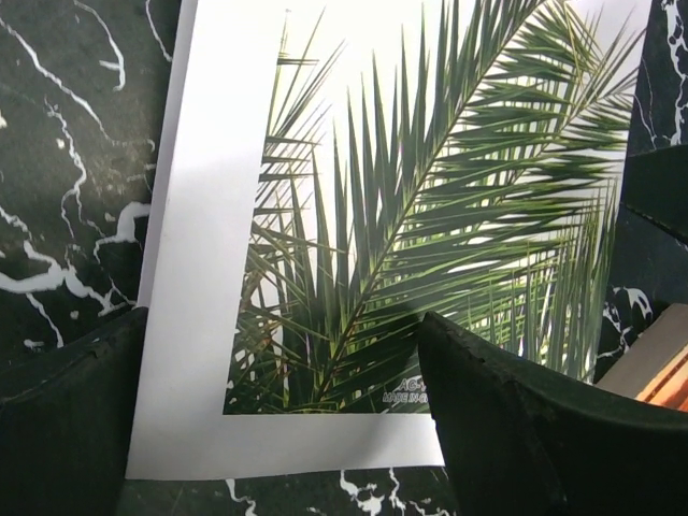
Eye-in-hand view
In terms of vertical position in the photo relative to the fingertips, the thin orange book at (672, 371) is further down.
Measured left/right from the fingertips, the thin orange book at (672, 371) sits 20.1 centimetres to the right.
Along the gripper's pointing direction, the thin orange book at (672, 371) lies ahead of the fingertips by 2.8 centimetres.
